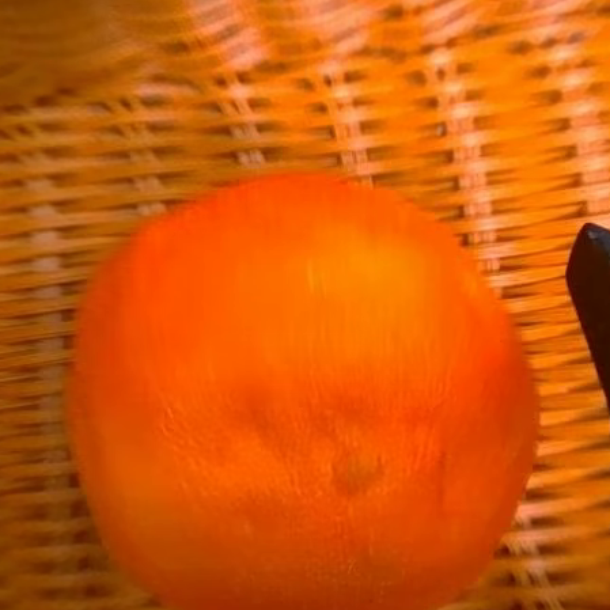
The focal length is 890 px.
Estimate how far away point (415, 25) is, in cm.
18.7
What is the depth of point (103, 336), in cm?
13.9
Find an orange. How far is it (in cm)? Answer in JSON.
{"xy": [303, 394], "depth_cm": 12.5}
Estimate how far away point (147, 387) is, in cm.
13.1
